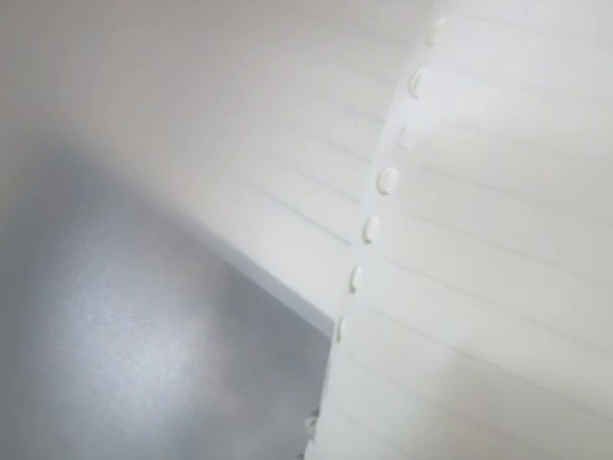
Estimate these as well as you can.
Prompt: Along the viewing direction, how far away is the surface at (x=226, y=337)? Answer in a sentence.
Response: The distance from the camera to the surface at (x=226, y=337) comes out to 6.0 inches.

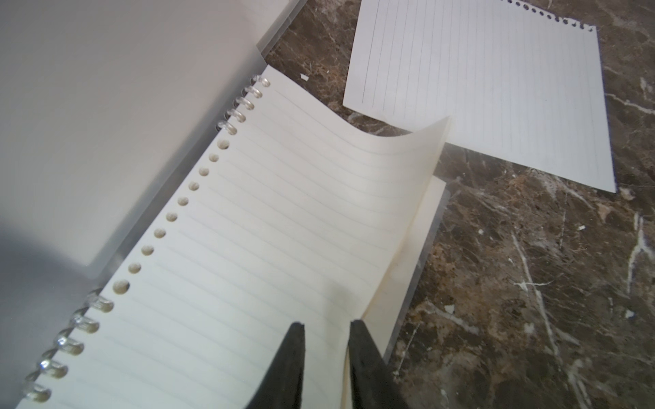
Prompt: Along the viewing direction, how far away is the surface at (x=348, y=154)? Answer in a sentence.
Response: The distance from the camera to the surface at (x=348, y=154) comes out to 6.2 inches.

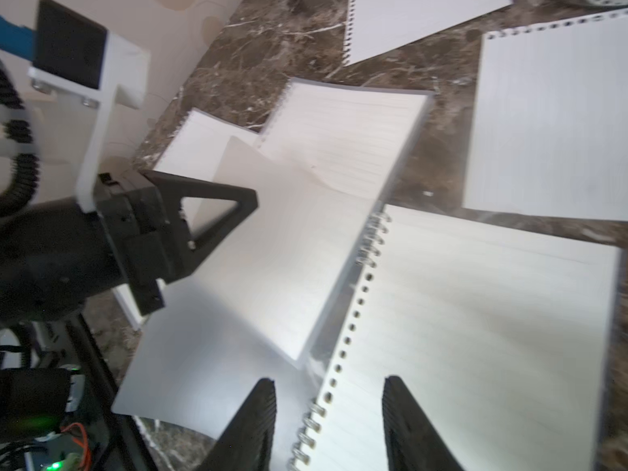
Prompt: Along the viewing direction, how far away is the surface at (x=546, y=303)? Answer in a sentence.
Response: The distance from the camera to the surface at (x=546, y=303) comes out to 6.2 inches.

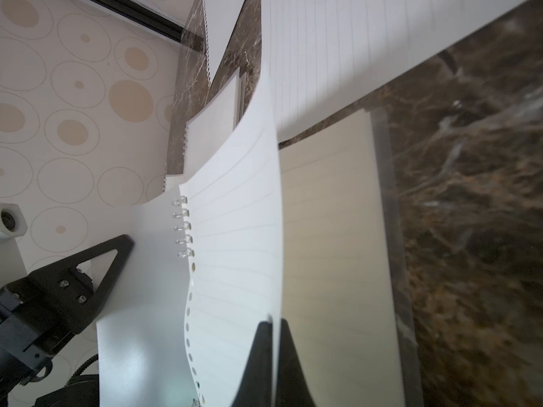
Prompt: Along the viewing direction, how far away is the surface at (x=495, y=291)? Answer in a sentence.
Response: The distance from the camera to the surface at (x=495, y=291) comes out to 2.5 inches.

